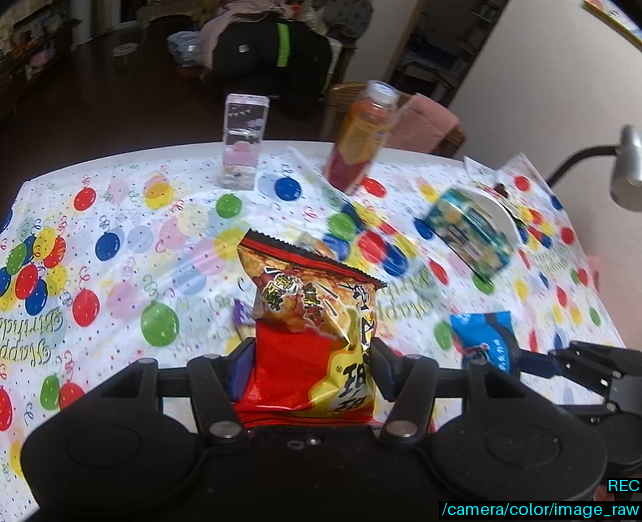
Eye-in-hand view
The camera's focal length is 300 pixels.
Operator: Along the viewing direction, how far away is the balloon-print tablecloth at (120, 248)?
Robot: About 12.9 in
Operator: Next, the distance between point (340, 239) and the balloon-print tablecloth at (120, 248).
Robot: About 11.9 in
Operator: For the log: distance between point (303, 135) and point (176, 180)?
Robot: About 58.2 in
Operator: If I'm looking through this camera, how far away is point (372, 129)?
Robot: About 14.5 in
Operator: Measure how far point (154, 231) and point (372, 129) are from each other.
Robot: About 12.7 in
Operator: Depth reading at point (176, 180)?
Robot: About 15.8 in
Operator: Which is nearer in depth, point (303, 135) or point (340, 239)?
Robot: Point (340, 239)
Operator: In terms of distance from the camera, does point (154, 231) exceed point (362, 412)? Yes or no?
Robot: Yes
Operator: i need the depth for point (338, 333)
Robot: About 5.1 in
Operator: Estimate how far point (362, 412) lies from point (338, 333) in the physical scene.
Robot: About 1.6 in
